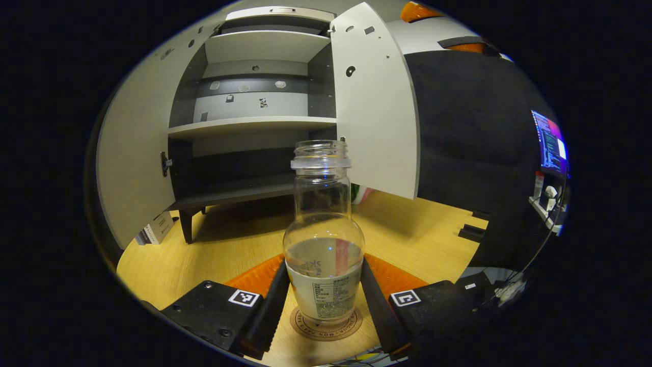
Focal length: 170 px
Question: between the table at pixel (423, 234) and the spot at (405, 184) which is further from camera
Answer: The table at pixel (423, 234) sits farther back.

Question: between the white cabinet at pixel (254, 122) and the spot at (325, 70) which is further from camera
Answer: The spot at (325, 70) sits farther back.

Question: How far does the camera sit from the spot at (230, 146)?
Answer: 49.2 cm, roughly.

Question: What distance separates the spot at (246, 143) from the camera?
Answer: 51.5 cm from the camera.

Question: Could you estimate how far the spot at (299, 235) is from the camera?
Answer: The camera is 10.2 cm from the spot at (299, 235).

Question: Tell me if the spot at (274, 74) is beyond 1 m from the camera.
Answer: No

